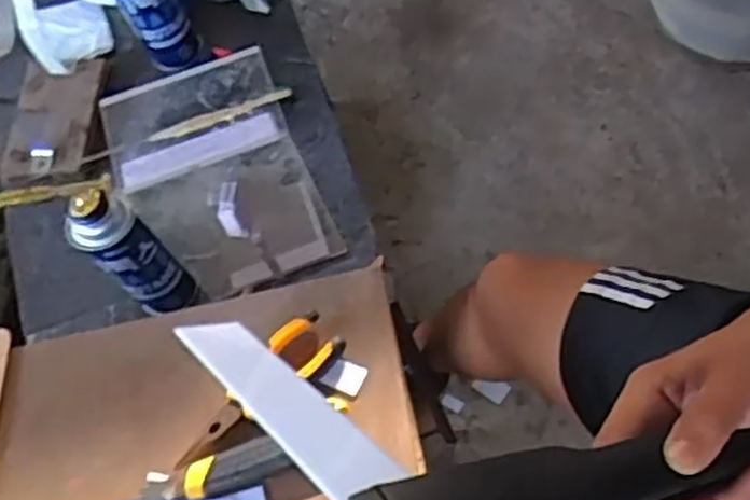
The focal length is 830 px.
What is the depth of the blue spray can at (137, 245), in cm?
83.9
